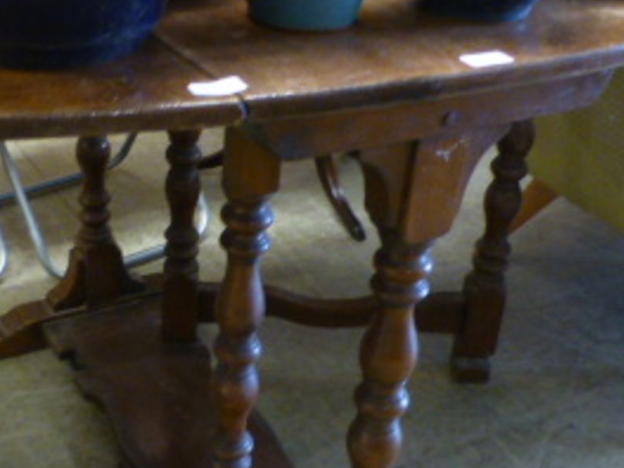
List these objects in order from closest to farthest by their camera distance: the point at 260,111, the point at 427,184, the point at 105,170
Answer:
the point at 260,111 < the point at 427,184 < the point at 105,170

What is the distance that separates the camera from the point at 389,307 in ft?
3.58

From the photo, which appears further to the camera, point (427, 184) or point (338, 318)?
point (338, 318)

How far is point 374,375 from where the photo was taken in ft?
3.69

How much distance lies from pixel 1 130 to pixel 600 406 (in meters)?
1.38

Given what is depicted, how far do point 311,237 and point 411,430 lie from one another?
0.66 metres

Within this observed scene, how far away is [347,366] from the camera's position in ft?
6.16

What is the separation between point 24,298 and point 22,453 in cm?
46

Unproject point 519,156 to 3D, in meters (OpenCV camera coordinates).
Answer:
(0.33, -0.12, 1.71)

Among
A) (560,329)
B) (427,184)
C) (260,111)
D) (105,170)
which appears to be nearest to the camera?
(260,111)

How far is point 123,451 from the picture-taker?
154 cm

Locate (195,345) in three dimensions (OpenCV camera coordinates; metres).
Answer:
(-0.20, 0.20, 1.76)

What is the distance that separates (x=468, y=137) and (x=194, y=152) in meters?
0.69

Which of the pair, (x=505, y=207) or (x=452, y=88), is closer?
(x=452, y=88)

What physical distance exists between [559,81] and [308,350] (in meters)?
0.97

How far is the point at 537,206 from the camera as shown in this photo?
7.17 ft

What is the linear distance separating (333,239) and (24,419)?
2.85 feet

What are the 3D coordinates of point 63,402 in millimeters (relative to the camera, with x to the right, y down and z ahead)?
(-426, 290, 1695)

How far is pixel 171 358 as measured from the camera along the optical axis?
1712 millimetres

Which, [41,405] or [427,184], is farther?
[41,405]

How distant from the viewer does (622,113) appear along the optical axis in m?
1.72

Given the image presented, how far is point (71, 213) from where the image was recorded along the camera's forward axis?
7.54 ft

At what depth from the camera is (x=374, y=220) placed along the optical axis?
3.48ft
